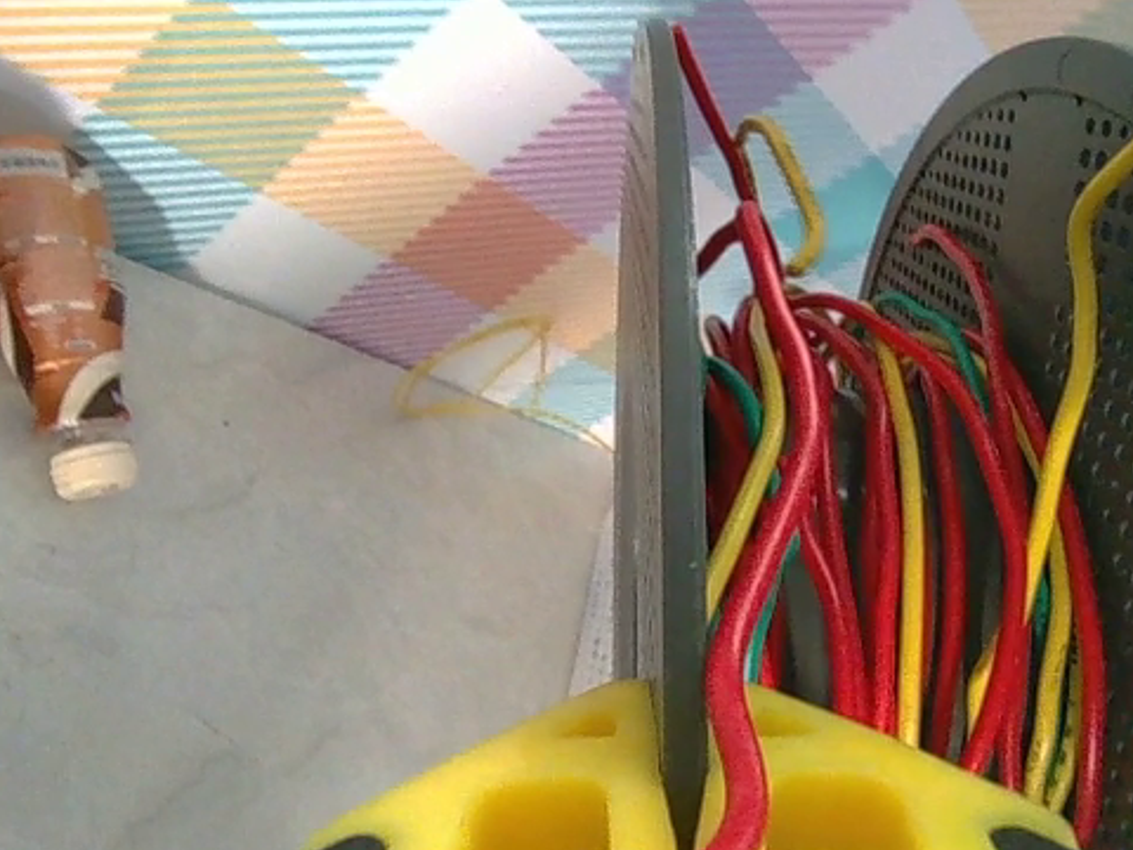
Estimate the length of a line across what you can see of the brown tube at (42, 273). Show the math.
Real size ~ 16.6 cm
Edges: (12, 136), (91, 496)
Apparent size = sqrt((91 - 12)**2 + (496 - 136)**2) = 369 px
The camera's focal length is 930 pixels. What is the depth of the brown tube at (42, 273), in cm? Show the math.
Depth = focal length * real size / apparent size = 930 * 16.6 / 369 = 41.8 cm
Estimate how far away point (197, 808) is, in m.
0.397
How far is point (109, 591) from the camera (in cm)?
41.2
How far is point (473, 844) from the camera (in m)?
0.067
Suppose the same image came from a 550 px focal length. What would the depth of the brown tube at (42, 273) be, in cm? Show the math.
Depth = focal length * real size / apparent size = 550 * 16.6 / 369 = 24.7 cm
